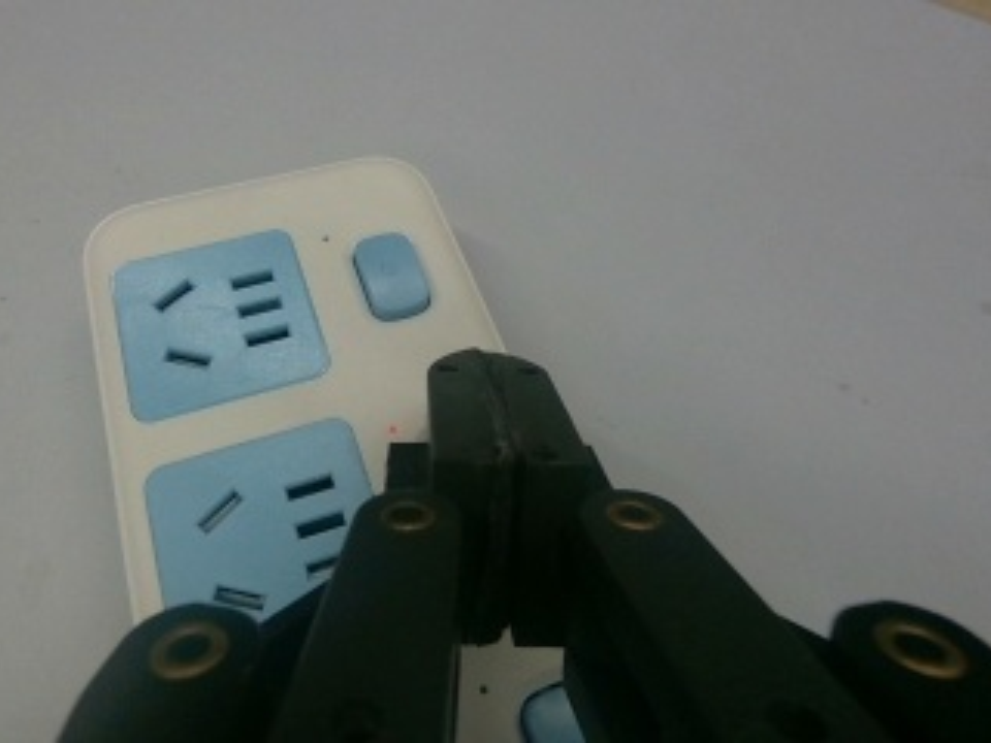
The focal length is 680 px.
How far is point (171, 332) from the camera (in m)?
0.120
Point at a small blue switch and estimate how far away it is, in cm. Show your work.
Pixel: (391, 277)
Edges: (361, 287), (422, 266)
Size in the image = sqrt((422 - 361)**2 + (287 - 266)**2) = 65 px
Real size ~ 1.2 cm
Depth = focal length * real size / size in the image = 680 * 1.2 / 65 = 12.6 cm
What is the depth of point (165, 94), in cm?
18.9
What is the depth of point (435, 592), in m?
0.061
